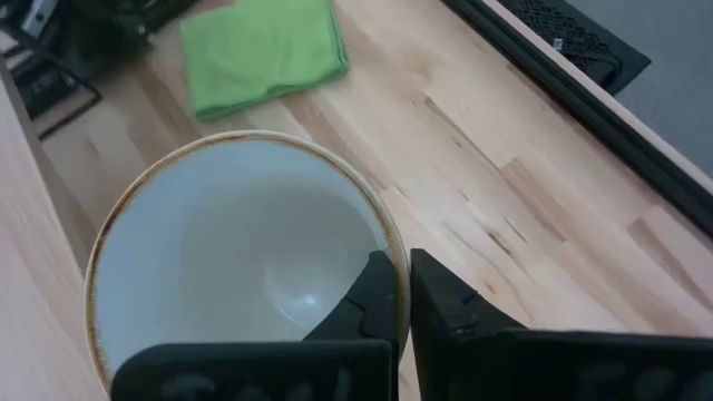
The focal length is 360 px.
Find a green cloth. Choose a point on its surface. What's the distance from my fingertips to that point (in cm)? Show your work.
Where the fingertips would meet: at (392, 263), depth ≈ 10.9 cm
Green cloth: at (263, 45), depth ≈ 43.8 cm
Ahead = object depth − fingertip depth = 43.8 − 10.9 = 32.9 cm
Right of the fingertips ≈ -12.5 cm
Down from the fingertips ≈ -20.9 cm
Straight-line distance = √(ahead² + right² + down²) = √(32.9² + (-12.5)² + (-20.9)²) = 40.9 cm
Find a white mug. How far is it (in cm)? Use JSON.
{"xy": [246, 226], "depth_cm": 13.5}
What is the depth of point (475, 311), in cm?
6.7
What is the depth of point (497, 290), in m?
0.340
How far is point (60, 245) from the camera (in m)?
0.251
